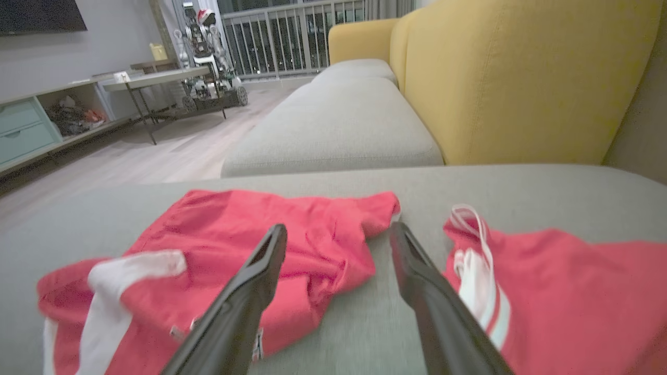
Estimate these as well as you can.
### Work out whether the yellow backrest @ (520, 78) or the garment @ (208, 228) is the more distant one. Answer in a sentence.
Given the yellow backrest @ (520, 78) and the garment @ (208, 228), the farther one from the lens is the yellow backrest.

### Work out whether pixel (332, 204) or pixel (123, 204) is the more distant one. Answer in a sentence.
Given pixel (332, 204) and pixel (123, 204), the farther one from the lens is pixel (123, 204).

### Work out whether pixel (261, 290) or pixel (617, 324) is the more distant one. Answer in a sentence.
Given pixel (261, 290) and pixel (617, 324), the farther one from the lens is pixel (617, 324).

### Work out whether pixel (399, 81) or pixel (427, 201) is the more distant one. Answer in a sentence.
Given pixel (399, 81) and pixel (427, 201), the farther one from the lens is pixel (399, 81).

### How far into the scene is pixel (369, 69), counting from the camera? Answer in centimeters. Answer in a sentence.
Relative to the camera, pixel (369, 69) sits at a depth of 180.8 cm.

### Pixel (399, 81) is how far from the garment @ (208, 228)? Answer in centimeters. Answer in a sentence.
A string stretched from the garment @ (208, 228) to pixel (399, 81) would measure 165.4 cm.

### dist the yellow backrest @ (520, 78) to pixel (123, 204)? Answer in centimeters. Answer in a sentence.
The Euclidean distance from the yellow backrest @ (520, 78) to pixel (123, 204) measures 72.1 cm.

